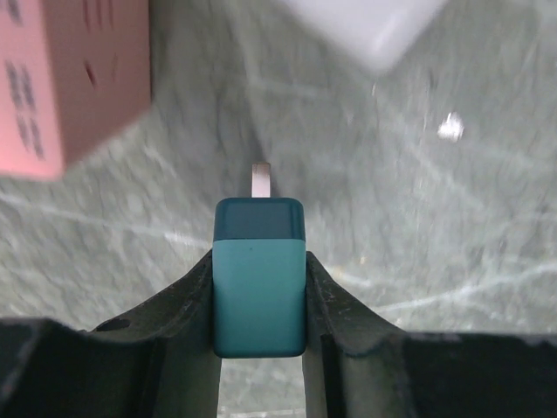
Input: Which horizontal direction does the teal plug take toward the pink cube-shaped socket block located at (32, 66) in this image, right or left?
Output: left
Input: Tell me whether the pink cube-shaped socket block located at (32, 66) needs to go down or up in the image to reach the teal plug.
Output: down
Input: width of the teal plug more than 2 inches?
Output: No.
